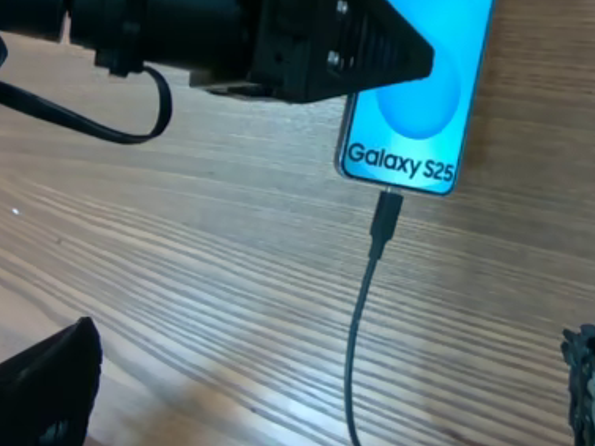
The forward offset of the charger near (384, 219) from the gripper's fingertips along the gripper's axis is 18.2 cm.
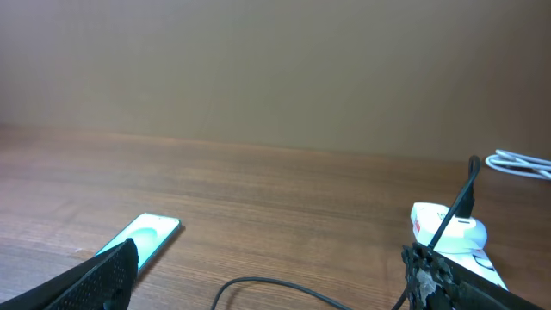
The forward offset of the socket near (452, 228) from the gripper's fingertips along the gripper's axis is 17.5 cm.
